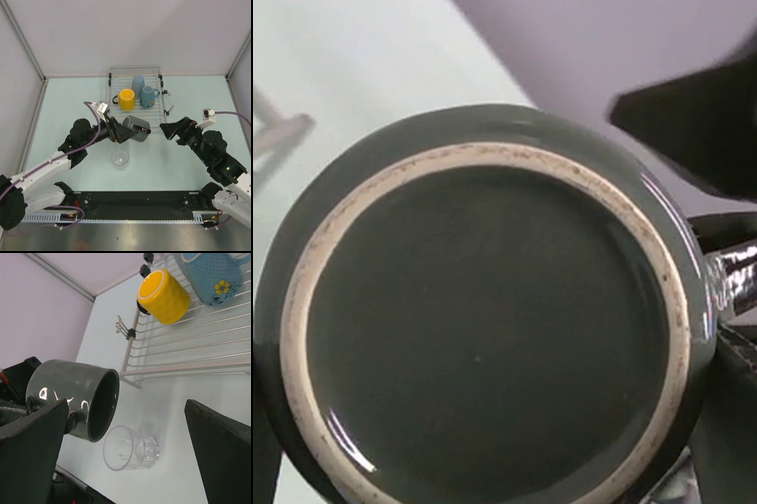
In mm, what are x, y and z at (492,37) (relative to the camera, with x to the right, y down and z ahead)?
(-15, -256, 775)

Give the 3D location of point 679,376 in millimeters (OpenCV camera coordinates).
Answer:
(31, 22, 116)

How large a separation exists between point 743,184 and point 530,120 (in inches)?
8.56

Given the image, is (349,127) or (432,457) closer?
(432,457)

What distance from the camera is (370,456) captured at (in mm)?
116

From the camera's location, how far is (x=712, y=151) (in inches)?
11.88

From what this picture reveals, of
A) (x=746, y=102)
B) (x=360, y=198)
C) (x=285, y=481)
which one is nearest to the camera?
(x=360, y=198)

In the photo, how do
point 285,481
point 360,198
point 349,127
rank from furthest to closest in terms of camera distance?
point 349,127
point 285,481
point 360,198

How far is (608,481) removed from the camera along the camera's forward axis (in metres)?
0.117

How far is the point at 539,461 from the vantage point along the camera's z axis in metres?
0.118

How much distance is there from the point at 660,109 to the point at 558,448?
0.208 metres

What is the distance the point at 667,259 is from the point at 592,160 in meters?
0.022

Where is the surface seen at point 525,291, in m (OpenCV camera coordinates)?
(0.004, 0.007, 0.116)

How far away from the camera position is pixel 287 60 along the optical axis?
495mm

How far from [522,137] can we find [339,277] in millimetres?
40

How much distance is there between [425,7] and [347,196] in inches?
24.50

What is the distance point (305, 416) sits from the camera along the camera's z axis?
114 millimetres

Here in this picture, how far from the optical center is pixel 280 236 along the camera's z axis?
0.377 feet

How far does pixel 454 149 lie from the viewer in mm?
111

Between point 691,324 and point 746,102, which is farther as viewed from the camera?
point 746,102

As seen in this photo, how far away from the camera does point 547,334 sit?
0.117 metres

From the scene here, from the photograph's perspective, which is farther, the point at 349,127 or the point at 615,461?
the point at 349,127
